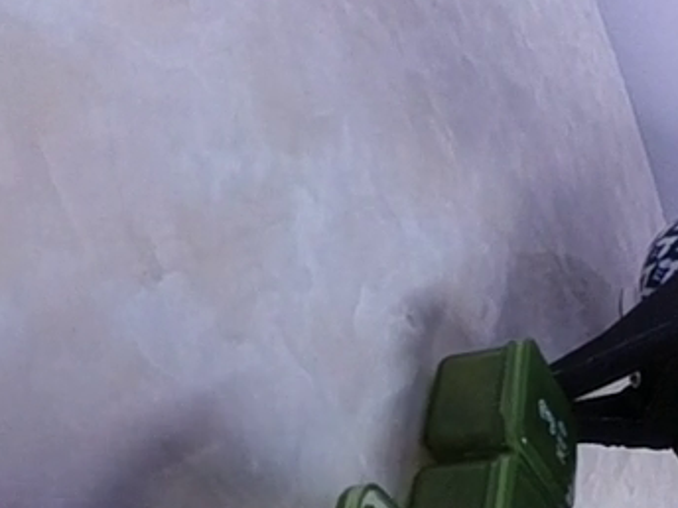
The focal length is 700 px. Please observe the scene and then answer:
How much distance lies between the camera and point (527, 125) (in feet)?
0.90

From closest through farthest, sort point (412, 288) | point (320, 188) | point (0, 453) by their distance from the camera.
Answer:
point (0, 453)
point (320, 188)
point (412, 288)

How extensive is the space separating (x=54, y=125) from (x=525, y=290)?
16.9 centimetres

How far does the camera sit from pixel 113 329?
0.317 feet

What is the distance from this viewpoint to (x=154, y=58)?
0.12 m

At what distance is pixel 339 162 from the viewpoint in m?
0.16

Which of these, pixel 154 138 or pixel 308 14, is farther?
pixel 308 14

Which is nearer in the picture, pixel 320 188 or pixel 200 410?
pixel 200 410

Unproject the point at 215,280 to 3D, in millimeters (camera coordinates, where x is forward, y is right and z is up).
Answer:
(116, -21, -4)

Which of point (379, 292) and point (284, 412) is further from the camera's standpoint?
point (379, 292)

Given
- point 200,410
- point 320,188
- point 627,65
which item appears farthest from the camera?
point 627,65

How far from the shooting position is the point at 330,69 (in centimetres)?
16.2

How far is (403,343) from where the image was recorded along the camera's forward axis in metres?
0.16

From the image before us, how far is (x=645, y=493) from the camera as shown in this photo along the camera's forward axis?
0.957ft

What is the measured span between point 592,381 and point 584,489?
0.08 metres

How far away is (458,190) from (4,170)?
0.460 ft

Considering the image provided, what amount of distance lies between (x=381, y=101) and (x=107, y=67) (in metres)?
0.09

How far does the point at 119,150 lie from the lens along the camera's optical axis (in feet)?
0.35

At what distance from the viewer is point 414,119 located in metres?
0.19

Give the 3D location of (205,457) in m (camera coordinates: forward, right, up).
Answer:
(0.103, -0.021, -0.031)

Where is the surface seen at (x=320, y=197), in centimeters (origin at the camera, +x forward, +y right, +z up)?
(14.6, -0.4, 1.2)

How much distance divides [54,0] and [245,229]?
52 mm

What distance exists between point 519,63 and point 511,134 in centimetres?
5.2
